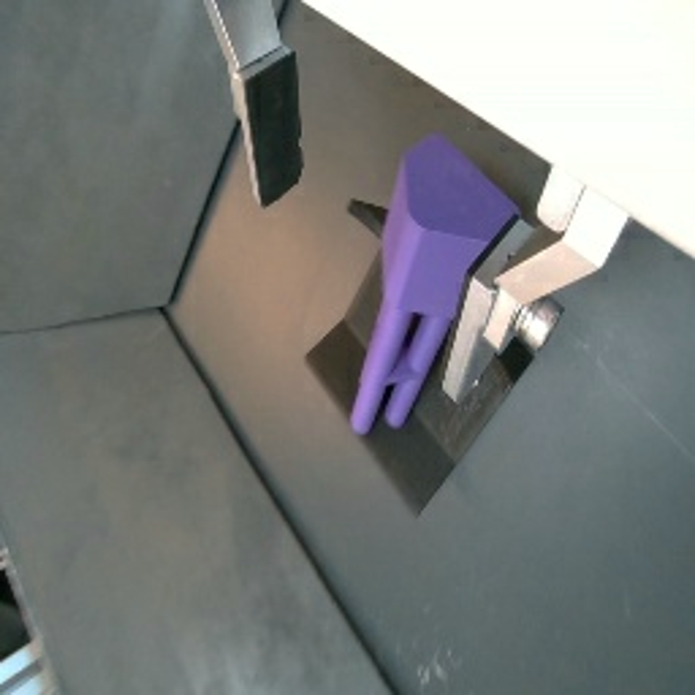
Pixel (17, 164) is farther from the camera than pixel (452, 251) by 20 cm.
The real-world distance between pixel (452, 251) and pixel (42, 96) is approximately 38 cm.
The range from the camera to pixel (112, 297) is 45 cm.
